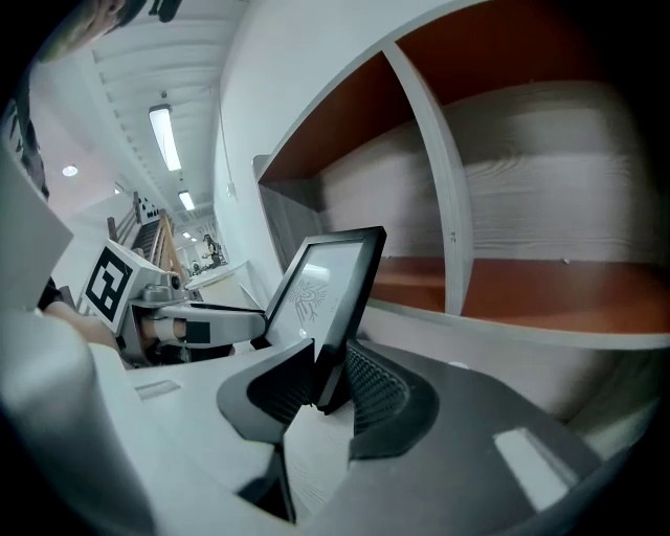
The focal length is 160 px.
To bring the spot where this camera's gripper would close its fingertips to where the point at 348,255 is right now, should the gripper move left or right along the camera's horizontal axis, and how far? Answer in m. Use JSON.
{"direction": "right", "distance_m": 0.019}

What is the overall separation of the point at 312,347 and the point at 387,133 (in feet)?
0.943

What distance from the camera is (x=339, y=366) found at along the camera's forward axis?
0.328ft

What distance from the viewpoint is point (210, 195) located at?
3.119 meters

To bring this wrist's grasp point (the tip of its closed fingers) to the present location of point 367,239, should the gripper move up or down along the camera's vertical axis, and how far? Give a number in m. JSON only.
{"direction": "up", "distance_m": 0.074}

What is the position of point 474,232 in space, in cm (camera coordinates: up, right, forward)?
(3.9, 17.8, 15.9)

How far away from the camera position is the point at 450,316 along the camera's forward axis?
9.8 cm

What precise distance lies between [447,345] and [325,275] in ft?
0.873

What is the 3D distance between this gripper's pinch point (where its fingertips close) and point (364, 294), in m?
0.044

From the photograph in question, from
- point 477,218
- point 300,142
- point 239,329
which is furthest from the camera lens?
point 300,142

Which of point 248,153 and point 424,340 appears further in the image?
point 248,153

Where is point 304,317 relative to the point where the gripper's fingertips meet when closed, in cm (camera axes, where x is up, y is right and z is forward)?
(0.6, -1.9, 2.5)

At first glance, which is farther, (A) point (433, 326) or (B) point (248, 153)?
(B) point (248, 153)

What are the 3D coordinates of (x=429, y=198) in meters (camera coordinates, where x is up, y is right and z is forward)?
(0.090, 0.132, 0.189)

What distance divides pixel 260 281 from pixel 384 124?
1.320 metres

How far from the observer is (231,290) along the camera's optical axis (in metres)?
0.973

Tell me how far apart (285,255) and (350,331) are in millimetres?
255

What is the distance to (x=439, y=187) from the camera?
0.263 feet

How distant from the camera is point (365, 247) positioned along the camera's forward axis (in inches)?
5.22

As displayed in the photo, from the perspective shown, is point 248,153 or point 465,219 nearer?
point 465,219

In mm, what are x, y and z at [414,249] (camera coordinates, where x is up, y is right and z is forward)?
(22, 126, 232)

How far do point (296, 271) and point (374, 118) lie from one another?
21.3 centimetres

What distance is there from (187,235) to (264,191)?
5977 mm

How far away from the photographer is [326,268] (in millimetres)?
144

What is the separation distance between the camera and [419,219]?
8.29 inches

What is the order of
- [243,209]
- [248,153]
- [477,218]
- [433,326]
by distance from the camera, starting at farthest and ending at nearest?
[243,209] → [248,153] → [433,326] → [477,218]

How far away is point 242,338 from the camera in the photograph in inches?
5.03
